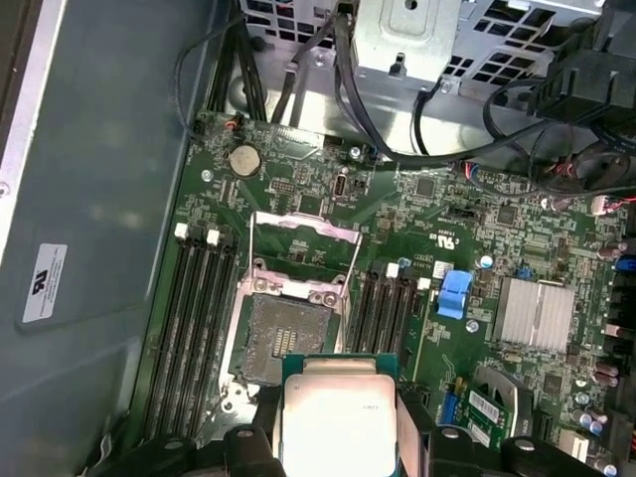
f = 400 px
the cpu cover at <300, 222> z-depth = 10.4 inches
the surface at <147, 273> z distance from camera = 9.7 inches
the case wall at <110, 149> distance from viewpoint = 7.0 inches
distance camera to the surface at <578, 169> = 10.4 inches
